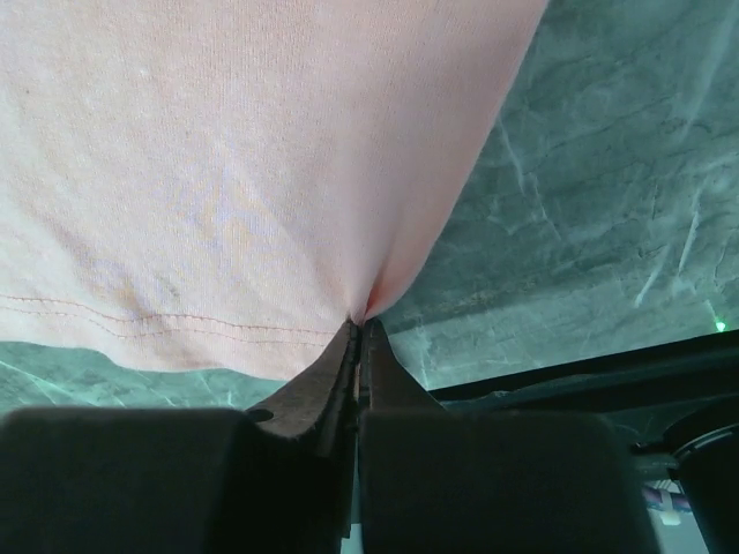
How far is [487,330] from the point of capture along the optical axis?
0.486ft

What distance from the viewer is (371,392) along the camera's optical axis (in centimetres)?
8.7

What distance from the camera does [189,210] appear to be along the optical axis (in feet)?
0.39

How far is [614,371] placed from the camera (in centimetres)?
16.0

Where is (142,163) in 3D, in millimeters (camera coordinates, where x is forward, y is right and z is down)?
(110, -58, -27)

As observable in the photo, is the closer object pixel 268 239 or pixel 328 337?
pixel 268 239

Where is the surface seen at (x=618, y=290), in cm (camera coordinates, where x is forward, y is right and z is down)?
(13.2, 7.0, 0.5)

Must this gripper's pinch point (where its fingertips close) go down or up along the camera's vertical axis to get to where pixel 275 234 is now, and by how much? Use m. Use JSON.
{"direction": "up", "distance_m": 0.029}

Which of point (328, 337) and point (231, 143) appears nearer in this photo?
point (231, 143)

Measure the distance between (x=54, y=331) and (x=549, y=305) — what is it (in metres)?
0.17

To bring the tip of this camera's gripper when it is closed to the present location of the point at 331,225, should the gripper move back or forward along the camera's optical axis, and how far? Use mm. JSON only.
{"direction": "back", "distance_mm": 30}

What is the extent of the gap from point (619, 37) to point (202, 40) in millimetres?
81

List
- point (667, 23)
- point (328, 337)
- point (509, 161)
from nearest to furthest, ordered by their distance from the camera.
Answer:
point (667, 23)
point (509, 161)
point (328, 337)

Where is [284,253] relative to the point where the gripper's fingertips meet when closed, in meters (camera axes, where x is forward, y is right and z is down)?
(-0.022, -0.021, -0.024)

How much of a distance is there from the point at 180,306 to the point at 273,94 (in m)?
0.08

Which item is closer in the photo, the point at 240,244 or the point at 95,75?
the point at 95,75

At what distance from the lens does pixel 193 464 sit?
0.03 m

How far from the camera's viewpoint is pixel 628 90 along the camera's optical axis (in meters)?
0.09

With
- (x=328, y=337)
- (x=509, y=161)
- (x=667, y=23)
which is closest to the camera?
(x=667, y=23)

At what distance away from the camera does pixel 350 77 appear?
0.303 ft

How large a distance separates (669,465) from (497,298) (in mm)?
121

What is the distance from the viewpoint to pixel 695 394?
0.15 metres

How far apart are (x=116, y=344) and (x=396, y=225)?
11.3 cm

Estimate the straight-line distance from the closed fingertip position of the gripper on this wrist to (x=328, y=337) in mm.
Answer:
12

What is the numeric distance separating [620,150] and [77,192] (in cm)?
13.4

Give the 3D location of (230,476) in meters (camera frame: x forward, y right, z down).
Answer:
(0.033, -0.011, 0.015)

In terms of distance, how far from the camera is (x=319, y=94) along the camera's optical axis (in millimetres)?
95
